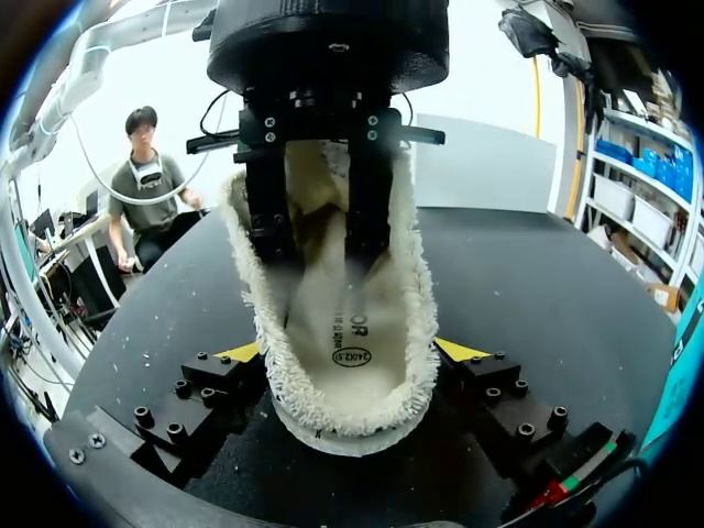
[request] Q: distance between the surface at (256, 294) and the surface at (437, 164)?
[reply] about 304 mm
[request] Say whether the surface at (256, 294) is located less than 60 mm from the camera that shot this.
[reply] no
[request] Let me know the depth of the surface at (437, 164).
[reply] about 300 mm
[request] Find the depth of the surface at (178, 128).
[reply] about 1044 mm
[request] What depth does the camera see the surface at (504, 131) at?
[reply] about 261 mm
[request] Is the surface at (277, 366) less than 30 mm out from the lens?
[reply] no
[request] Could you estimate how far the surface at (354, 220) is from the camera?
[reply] about 118 mm
